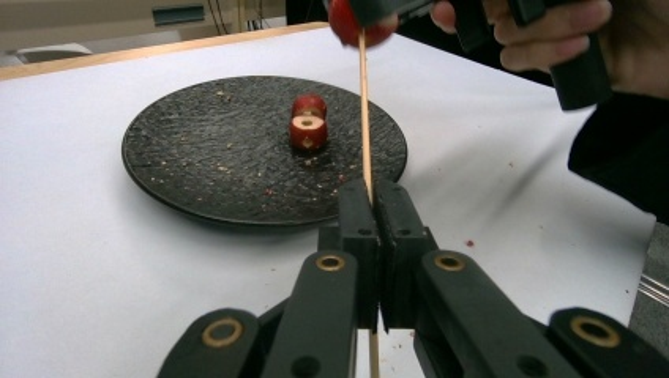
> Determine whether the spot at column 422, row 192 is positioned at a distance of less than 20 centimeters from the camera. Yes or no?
no
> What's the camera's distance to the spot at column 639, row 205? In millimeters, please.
232 millimeters
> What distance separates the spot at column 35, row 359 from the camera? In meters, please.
0.145 meters
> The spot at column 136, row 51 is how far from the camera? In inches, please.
18.0 inches
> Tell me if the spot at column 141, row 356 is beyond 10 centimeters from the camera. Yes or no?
yes
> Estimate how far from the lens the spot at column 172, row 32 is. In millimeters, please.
1404 millimeters
